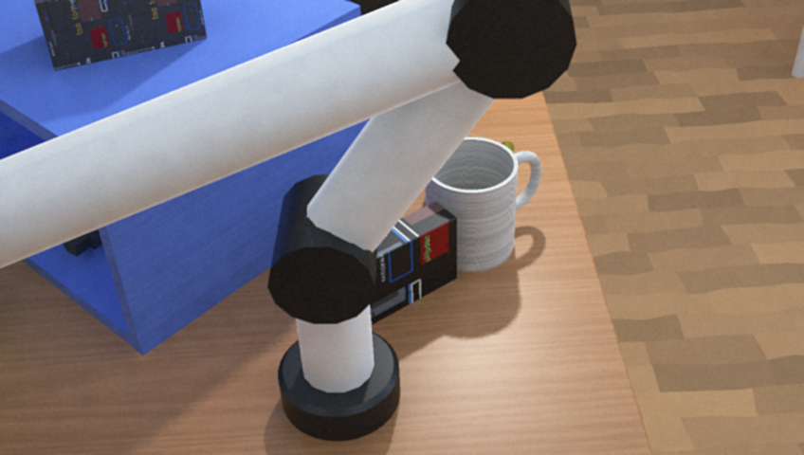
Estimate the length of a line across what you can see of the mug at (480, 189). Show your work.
True size: about 9.8 cm
Edges: (457, 248), (499, 143)
Size in pixels = sqrt((499 - 457)^2 + (248 - 143)^2) = 113 px
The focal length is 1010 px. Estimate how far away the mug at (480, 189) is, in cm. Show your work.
Depth = focal length * true size / size in pixels = 1010 * 9.8 / 113 = 87.6 cm
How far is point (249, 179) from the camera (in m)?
0.810
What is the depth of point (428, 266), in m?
0.824
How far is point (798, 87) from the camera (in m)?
2.285
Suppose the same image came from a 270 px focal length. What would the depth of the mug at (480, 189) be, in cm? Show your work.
Depth = focal length * true size / size in pixels = 270 * 9.8 / 113 = 23.4 cm
